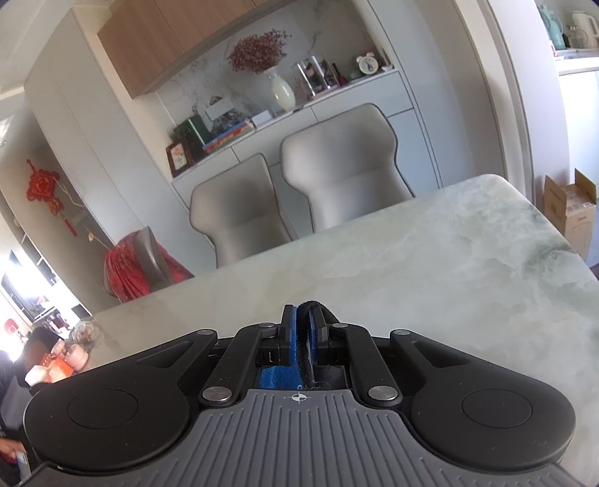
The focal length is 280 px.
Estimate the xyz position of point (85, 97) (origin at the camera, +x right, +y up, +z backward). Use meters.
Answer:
(-1.227, 0.854, -1.075)

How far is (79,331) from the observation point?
0.788 metres

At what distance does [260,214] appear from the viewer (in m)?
1.162

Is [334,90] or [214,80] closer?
[334,90]

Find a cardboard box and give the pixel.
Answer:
[573, 210]

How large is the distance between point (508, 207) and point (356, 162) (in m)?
0.712

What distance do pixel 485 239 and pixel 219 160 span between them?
120.7 centimetres

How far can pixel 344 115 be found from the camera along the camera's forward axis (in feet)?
3.259

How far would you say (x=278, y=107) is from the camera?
4.539 feet

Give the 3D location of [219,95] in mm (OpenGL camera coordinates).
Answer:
(-470, 873, -1397)

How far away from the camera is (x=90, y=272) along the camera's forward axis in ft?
8.307

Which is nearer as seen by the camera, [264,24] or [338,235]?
[338,235]

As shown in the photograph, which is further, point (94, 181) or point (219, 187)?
point (94, 181)

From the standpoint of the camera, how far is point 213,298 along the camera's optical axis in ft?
1.919

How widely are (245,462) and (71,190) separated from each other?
218.1cm

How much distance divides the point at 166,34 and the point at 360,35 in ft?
3.205

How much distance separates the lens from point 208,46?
3.742ft

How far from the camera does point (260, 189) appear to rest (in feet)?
3.567
